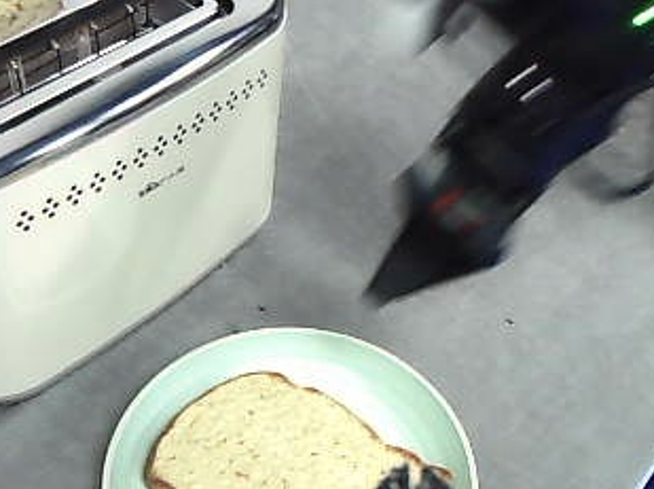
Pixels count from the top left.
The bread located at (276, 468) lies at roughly 52.2 centimetres from the camera.
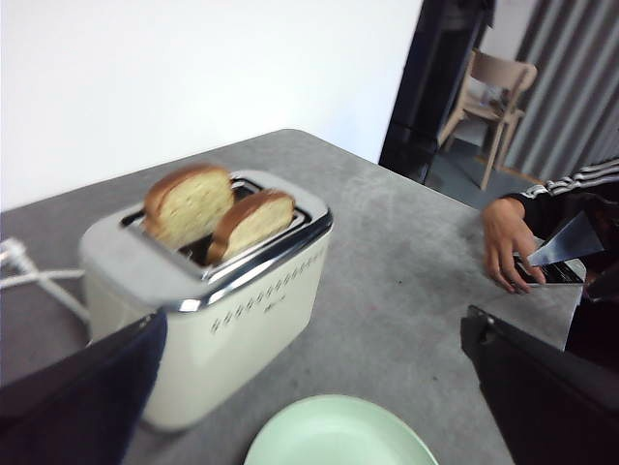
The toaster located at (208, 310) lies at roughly 36.4 centimetres from the camera.
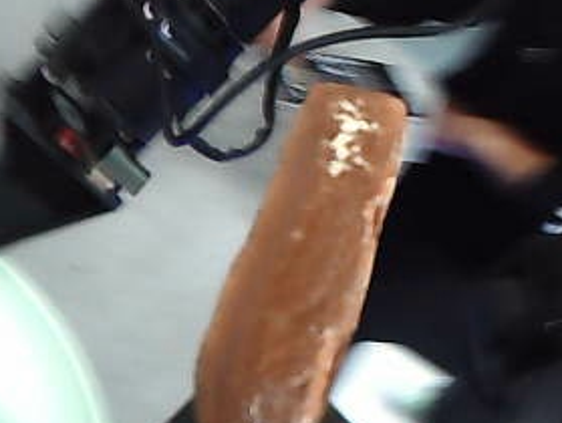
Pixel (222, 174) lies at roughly 68.1 centimetres from the camera.
